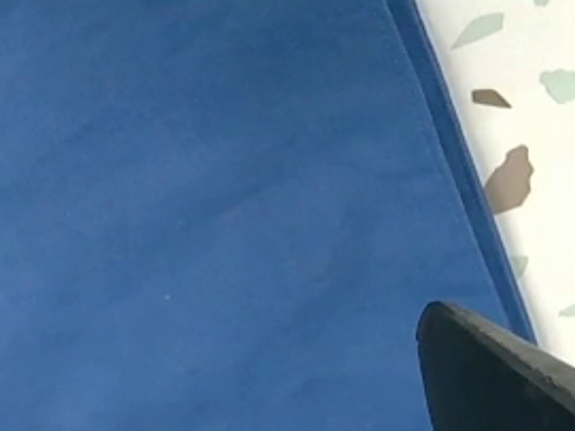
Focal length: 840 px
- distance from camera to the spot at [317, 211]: 23.1 centimeters
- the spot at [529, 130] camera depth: 22.7 centimeters
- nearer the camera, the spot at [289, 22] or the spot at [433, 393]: the spot at [433, 393]
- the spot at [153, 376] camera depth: 26.2 centimeters
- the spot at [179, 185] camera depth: 22.6 centimeters
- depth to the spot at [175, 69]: 20.9 centimeters
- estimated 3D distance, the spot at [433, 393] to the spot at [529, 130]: 10.5 centimeters
